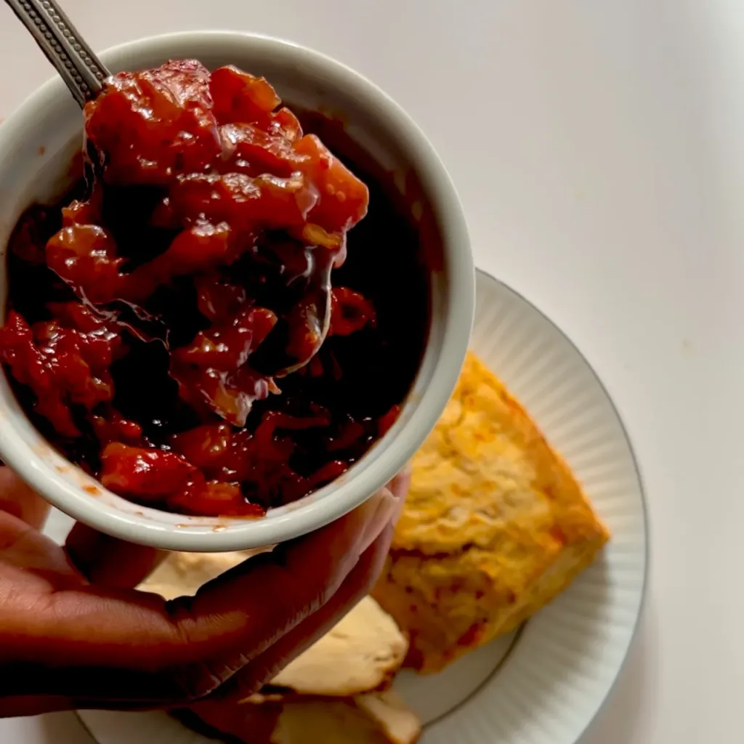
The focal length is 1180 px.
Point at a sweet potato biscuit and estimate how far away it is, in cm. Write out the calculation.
Position in the image: (482, 527)
Edges: (442, 668), (516, 402)
Size in the image = sqrt((516 - 442)^2 + (668 - 402)^2) = 276 px
Actual size: about 7.5 cm
Depth = focal length * actual size / size in the image = 1180 * 7.5 / 276 = 32.1 cm
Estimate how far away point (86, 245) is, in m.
0.213
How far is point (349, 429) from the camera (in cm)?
23.8
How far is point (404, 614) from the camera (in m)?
0.325
